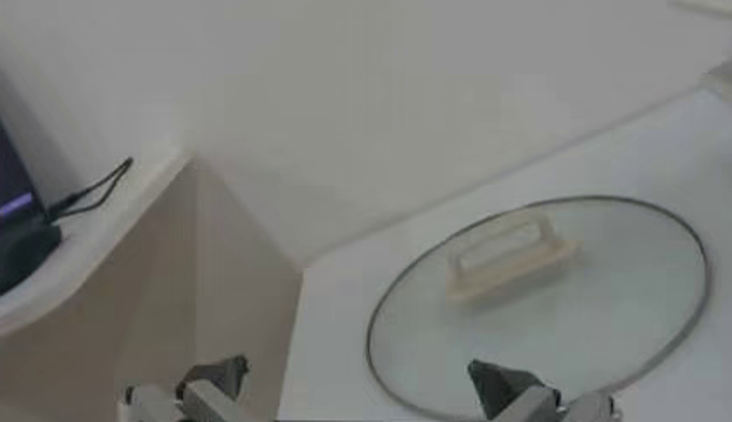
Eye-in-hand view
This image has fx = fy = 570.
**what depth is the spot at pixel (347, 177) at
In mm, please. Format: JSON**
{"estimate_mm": 699}

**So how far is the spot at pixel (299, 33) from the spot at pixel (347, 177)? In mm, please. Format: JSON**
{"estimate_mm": 176}

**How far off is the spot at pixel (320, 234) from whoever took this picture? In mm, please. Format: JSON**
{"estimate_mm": 732}

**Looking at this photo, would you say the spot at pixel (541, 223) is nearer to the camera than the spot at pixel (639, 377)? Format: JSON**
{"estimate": false}

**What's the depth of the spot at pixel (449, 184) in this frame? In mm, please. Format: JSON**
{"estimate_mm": 703}

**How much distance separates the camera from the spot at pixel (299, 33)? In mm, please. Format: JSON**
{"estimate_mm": 632}

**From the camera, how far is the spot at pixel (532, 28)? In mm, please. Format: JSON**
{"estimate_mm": 632}

